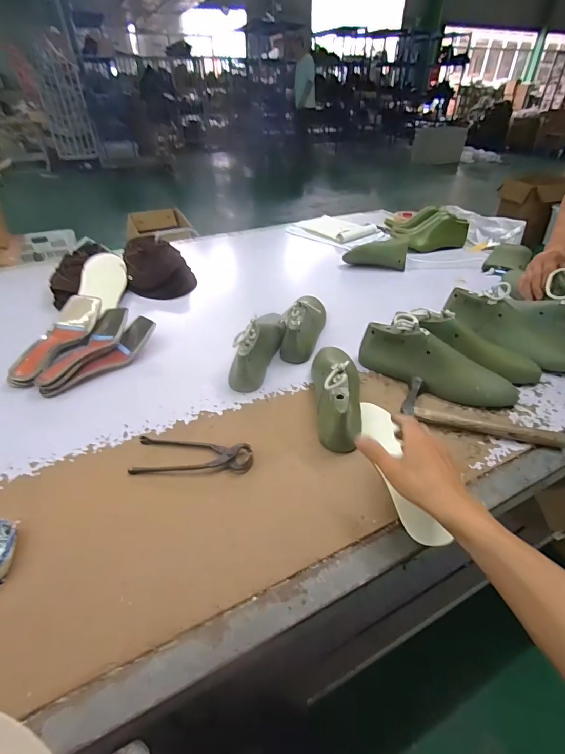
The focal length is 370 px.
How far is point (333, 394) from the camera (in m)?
0.559
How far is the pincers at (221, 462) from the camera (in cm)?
53.4
